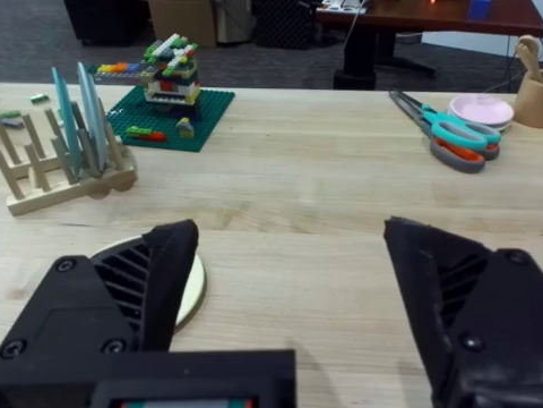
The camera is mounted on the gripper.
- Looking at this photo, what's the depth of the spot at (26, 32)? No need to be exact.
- Around 365 centimetres.
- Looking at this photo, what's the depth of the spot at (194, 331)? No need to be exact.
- Around 32 centimetres.
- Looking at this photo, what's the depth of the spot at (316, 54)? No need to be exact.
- Around 309 centimetres.
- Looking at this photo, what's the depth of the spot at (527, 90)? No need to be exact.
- Around 52 centimetres.
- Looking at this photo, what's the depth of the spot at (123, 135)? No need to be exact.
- Around 54 centimetres.
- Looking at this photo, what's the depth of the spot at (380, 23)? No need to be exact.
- Around 125 centimetres.
